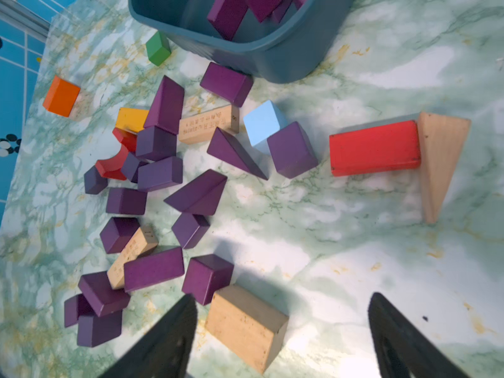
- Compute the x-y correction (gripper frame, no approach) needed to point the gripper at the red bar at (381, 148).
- 2.9 inches to the right, 1.6 inches up
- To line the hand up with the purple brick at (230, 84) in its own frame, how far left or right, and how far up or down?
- 2.0 inches to the left, 3.0 inches up
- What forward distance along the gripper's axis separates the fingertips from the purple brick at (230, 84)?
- 7.1 inches
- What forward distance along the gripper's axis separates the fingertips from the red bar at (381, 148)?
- 3.4 inches
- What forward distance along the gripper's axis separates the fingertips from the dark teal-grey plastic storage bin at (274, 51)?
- 4.6 inches
